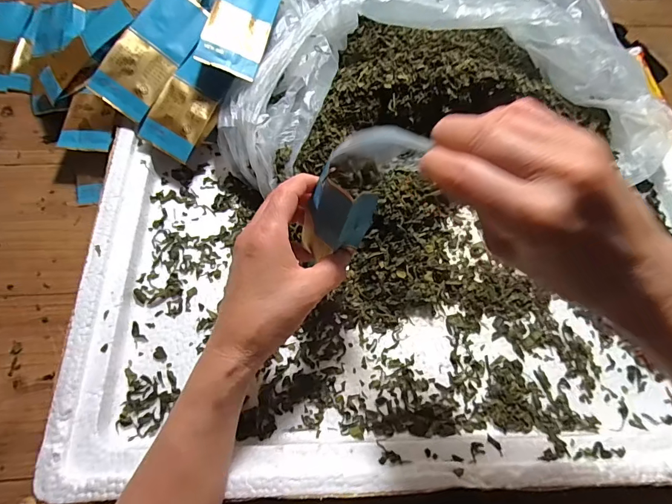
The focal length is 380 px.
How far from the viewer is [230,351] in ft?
0.802

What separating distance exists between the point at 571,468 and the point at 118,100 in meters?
0.498

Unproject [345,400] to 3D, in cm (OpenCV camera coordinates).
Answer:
(0.7, 12.4, 32.5)

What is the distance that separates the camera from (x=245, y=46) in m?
0.354

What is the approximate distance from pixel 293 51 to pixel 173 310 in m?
0.266

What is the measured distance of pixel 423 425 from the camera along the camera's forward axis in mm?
317

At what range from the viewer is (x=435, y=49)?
15.60 inches

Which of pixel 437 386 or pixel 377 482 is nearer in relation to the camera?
pixel 377 482

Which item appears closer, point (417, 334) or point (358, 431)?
point (358, 431)

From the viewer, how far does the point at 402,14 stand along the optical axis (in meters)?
0.373

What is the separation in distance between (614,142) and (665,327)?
32.0 centimetres

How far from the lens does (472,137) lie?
0.587 feet

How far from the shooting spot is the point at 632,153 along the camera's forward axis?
1.332 feet

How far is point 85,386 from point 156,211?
0.167 meters

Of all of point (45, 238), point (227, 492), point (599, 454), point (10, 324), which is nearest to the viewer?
point (227, 492)

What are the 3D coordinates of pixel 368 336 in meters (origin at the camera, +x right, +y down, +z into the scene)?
(0.029, 0.075, 0.349)

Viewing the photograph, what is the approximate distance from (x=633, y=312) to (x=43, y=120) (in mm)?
578

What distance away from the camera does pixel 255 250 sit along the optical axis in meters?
0.256

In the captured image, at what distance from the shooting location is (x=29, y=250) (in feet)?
1.223

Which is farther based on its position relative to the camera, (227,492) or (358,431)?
(358,431)

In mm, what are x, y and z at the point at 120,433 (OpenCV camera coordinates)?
(-170, 142, 301)

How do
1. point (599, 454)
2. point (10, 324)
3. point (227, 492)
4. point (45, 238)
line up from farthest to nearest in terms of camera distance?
point (45, 238) → point (10, 324) → point (599, 454) → point (227, 492)

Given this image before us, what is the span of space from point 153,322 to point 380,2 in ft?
1.199
